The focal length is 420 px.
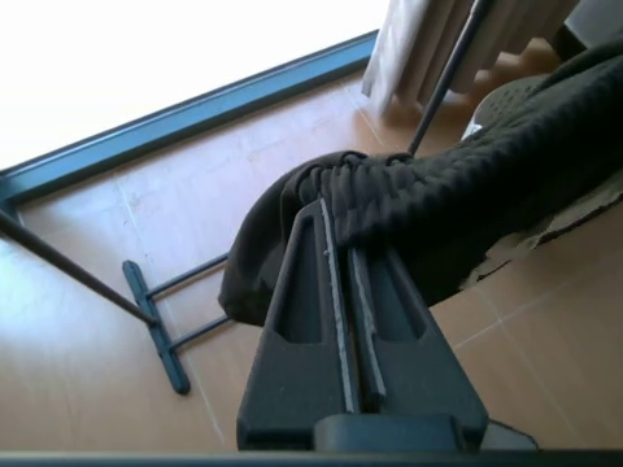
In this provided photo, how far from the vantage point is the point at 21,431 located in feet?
3.687

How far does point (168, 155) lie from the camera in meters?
1.496

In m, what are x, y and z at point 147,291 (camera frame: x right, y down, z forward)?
(-0.511, 0.180, 1.309)

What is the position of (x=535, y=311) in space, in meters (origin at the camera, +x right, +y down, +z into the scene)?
(0.706, 0.248, 1.335)

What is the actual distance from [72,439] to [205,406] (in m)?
0.364

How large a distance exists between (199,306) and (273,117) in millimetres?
745

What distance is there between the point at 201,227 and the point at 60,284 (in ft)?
1.529

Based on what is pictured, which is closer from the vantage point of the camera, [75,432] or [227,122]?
[75,432]

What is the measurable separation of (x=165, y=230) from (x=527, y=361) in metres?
1.198

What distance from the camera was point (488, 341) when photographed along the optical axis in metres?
1.292

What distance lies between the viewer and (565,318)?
4.348ft

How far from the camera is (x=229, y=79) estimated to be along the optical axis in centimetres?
157.8

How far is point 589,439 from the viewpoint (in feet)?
3.867

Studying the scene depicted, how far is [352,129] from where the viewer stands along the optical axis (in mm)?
1577

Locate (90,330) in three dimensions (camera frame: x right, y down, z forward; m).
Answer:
(-0.662, 0.290, 1.248)

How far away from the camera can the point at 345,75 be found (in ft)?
5.455

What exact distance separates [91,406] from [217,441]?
371 millimetres

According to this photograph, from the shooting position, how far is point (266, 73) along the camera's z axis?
1.594 m

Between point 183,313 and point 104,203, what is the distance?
48.1 centimetres
